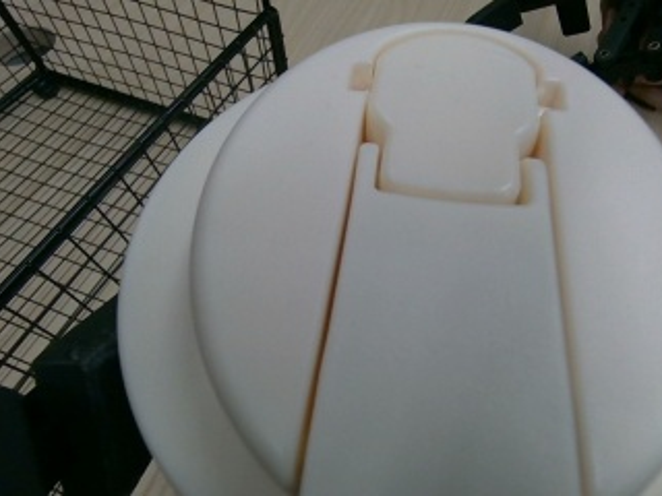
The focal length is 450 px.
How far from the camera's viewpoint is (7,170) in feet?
0.992

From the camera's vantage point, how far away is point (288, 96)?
7.5 centimetres

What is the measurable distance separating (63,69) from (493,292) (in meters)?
0.400

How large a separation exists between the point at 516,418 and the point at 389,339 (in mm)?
16

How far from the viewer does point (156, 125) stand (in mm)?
167

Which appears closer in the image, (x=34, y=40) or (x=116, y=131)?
(x=116, y=131)

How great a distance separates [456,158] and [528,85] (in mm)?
20

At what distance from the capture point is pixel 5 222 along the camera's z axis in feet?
0.921

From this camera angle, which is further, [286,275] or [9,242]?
[9,242]

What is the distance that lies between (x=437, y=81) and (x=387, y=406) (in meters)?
0.052

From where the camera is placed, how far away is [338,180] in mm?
65

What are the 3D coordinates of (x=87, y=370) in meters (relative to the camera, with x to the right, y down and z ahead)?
(-0.033, 0.017, 0.065)

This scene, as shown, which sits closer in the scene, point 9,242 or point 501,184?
point 501,184

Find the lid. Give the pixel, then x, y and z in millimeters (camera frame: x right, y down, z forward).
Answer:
(449, 271), at (15, 3, 55)

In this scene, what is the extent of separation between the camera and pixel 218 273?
60mm

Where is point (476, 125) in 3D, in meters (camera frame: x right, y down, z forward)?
(0.022, -0.019, 0.067)

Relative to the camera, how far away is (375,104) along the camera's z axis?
0.071 metres

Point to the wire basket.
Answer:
[58, 156]

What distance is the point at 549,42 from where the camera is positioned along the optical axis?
0.340m
